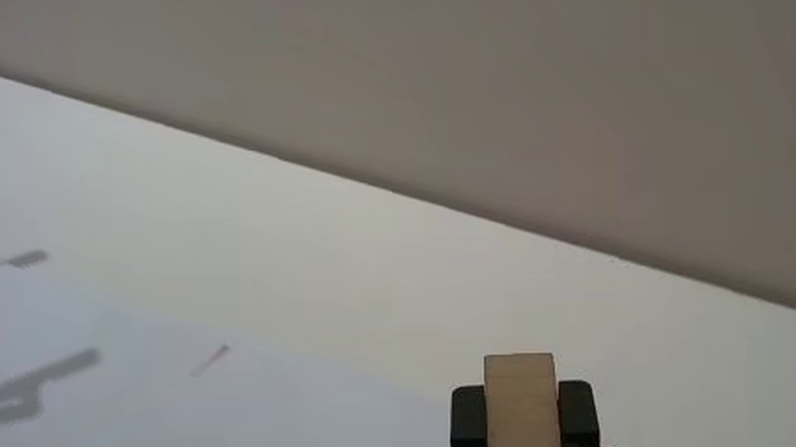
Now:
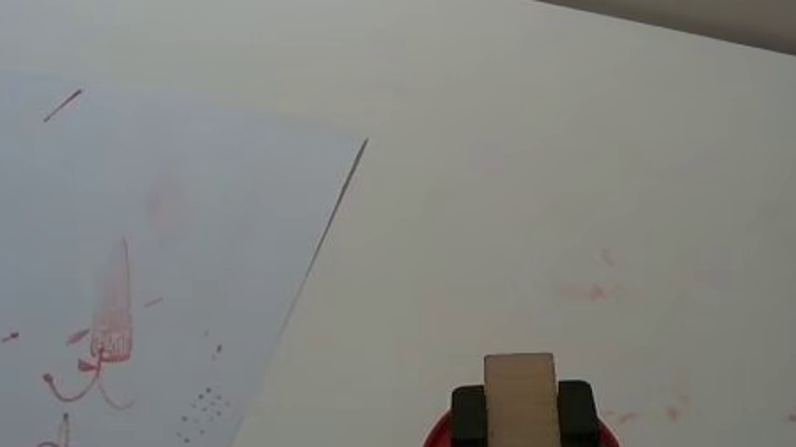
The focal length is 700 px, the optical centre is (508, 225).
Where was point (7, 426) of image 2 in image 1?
out of view
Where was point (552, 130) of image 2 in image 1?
[663, 420]
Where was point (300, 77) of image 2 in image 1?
[423, 342]
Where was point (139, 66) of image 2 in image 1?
[276, 320]
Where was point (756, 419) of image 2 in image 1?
out of view
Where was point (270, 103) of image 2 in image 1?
[394, 370]
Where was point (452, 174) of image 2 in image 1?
out of view
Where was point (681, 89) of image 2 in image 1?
[788, 380]
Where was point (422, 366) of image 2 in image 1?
out of view
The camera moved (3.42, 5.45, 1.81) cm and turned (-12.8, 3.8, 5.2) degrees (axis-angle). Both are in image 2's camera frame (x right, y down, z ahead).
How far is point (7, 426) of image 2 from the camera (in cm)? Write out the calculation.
Match in image 1: out of view, so can't triangulate
Depth: about 21.0 cm
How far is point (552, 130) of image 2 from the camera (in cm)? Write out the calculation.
Match in image 1: (663, 420)
Lens distortion: small
With the camera's turn undone = (663, 420) rotated by (12.8, -3.8, -5.2) degrees = (620, 246)
Parallax in y = 246 - 130 = 116 px
Pixels from centre = 246 - 225 = 21 px
Depth = (focal length * move down - pixels from centre * move ahead) / parallax = (700 * 5.45 - 21 * 1.81) / 116 = (3815 - 38.01) / 116 = 3776.99 / 116 = 32.6 cm
